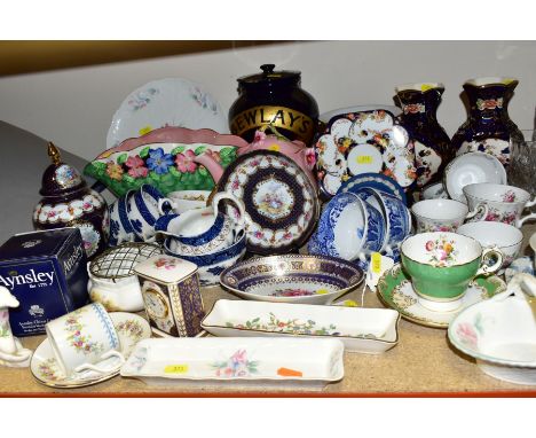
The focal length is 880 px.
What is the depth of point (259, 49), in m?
1.364
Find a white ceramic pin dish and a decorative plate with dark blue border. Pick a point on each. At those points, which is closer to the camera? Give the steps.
White ceramic pin dish: pixel (237, 362), depth ~ 91.7 cm
Decorative plate with dark blue border: pixel (273, 201), depth ~ 110.8 cm
Compare the depths: 91.7 < 110.8
Answer: white ceramic pin dish
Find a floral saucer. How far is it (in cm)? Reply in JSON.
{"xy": [420, 314], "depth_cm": 95.9}
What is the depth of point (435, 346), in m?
0.931
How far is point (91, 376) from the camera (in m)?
0.915
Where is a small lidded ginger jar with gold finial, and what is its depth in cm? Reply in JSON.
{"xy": [71, 204], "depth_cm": 109.1}
